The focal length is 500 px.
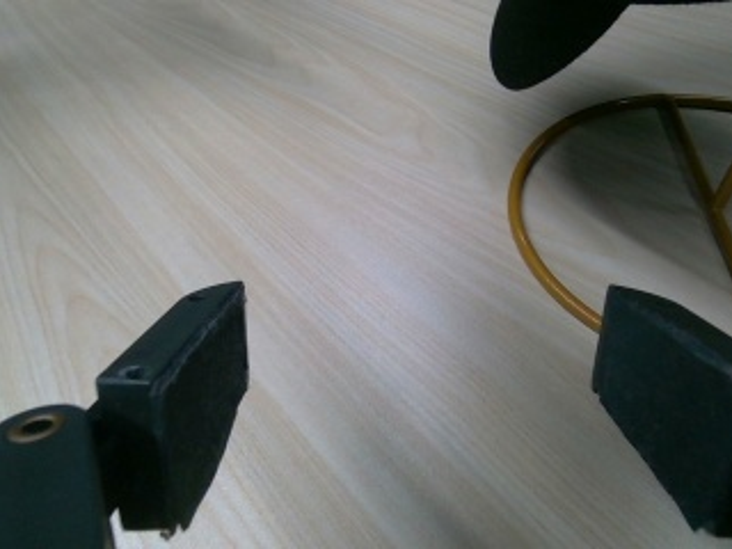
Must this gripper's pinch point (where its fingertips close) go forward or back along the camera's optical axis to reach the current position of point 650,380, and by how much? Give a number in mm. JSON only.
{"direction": "back", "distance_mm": 31}

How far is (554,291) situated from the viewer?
0.18m

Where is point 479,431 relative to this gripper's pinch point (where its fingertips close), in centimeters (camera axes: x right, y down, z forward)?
(2.5, 4.2, 4.2)

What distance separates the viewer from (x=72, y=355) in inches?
7.53

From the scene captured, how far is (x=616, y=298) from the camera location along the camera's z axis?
91 millimetres

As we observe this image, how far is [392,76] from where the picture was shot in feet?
0.96

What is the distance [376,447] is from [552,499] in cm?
5.3

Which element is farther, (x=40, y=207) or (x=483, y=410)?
(x=40, y=207)

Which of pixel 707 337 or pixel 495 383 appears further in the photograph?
pixel 495 383

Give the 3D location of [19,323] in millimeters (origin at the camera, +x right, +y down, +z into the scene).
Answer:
(-143, 20, 205)

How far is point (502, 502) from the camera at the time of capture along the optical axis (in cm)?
14.0

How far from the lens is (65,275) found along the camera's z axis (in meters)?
0.22

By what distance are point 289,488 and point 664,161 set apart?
0.21m

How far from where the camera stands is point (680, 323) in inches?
3.08

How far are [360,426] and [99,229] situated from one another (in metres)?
0.16

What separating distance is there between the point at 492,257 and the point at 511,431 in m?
0.07

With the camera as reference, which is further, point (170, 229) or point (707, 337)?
point (170, 229)

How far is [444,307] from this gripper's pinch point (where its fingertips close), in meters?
0.07

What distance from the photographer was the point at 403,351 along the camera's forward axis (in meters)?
0.17

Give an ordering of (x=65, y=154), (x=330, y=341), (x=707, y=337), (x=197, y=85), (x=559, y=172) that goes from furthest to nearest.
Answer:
(x=197, y=85) > (x=65, y=154) > (x=559, y=172) > (x=330, y=341) > (x=707, y=337)

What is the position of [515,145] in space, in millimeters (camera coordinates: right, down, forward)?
(73, -63, 240)

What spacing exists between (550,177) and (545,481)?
0.441ft

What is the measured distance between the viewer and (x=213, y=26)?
0.37 meters

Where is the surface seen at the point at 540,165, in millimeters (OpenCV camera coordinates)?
(81, -50, 228)

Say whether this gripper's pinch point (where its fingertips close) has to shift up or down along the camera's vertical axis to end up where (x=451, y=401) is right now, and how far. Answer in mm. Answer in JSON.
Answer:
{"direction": "down", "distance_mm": 35}

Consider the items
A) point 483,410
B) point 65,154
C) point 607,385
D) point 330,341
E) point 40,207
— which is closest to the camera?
point 607,385

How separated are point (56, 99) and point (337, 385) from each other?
0.955ft
